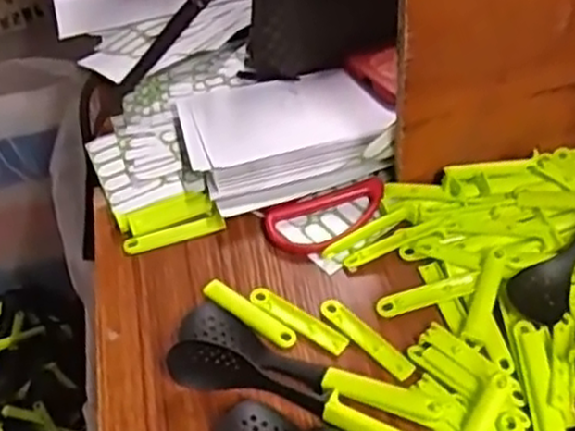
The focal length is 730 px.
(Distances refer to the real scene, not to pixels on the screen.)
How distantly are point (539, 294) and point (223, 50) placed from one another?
0.37m

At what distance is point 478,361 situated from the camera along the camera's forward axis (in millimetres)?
463

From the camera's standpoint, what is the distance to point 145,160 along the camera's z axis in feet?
1.99

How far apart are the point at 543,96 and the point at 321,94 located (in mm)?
179

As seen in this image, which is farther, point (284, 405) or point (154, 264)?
point (154, 264)

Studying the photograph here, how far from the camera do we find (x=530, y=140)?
1.843 ft

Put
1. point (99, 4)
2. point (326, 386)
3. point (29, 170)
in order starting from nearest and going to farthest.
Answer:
point (326, 386)
point (99, 4)
point (29, 170)

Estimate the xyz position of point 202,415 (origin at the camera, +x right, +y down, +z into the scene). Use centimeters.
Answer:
(-5.3, 12.5, 46.2)

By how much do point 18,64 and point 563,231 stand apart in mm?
802

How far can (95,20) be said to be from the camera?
0.76 meters

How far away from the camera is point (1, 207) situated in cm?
113.2

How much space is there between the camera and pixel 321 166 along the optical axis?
1.855 feet

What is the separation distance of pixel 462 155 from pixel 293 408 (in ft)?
0.78

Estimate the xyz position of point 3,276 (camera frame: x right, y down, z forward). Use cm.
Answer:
(-46.5, 9.9, 122.7)

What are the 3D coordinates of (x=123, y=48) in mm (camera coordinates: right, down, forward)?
(-158, -161, 715)

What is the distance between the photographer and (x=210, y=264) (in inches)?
21.04

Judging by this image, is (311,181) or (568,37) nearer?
(568,37)

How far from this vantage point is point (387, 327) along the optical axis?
49.4 cm

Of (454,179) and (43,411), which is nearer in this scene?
(454,179)

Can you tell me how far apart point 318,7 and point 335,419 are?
0.35 m

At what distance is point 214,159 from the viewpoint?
0.57 m

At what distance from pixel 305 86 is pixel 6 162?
1.983 feet

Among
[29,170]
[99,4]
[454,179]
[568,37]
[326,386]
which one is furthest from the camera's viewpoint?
[29,170]
